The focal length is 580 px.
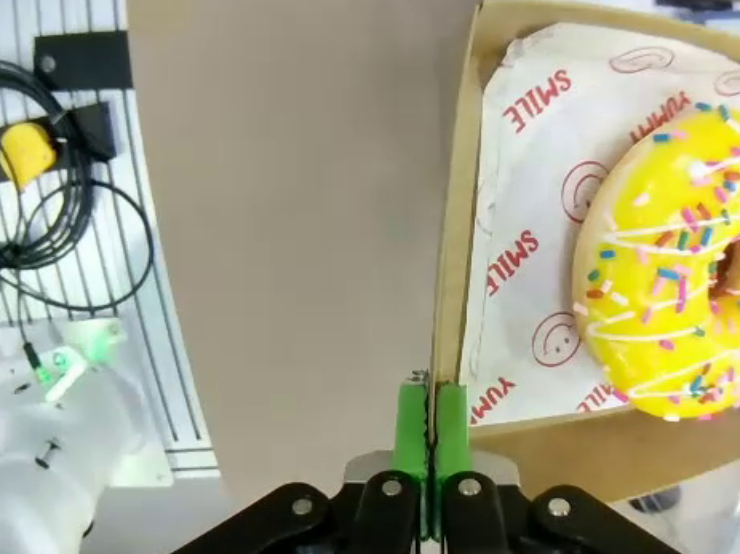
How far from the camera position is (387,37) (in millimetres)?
389

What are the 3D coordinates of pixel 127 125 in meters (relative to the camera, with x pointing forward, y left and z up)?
(0.540, 0.247, 0.153)

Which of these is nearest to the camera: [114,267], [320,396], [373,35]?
[373,35]

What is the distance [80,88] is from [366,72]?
1.045 feet

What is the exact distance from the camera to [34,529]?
1.391 ft

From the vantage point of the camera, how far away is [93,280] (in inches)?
23.76

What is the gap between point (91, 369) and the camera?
0.616m

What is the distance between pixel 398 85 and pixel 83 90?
0.337 meters

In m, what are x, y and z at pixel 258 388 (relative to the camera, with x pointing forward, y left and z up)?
(0.483, 0.096, -0.095)

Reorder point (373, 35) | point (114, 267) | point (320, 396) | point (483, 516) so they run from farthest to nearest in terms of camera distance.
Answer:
point (114, 267), point (320, 396), point (373, 35), point (483, 516)

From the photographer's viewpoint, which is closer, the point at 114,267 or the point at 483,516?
the point at 483,516

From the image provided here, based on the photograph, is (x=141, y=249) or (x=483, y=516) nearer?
(x=483, y=516)

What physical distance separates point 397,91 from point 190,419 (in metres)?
0.465

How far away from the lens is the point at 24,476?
1.509 feet

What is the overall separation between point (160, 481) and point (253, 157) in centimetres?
48.1

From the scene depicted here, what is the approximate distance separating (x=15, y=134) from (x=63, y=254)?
14.6 centimetres

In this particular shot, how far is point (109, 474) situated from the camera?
0.580m

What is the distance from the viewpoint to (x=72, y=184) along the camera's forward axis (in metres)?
0.554

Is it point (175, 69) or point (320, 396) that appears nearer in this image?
point (175, 69)

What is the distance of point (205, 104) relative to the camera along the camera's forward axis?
0.401 metres

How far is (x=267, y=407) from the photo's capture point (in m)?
0.490

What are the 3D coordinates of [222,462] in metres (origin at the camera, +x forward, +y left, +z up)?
(0.511, 0.138, -0.171)

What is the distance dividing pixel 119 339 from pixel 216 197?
0.294 m
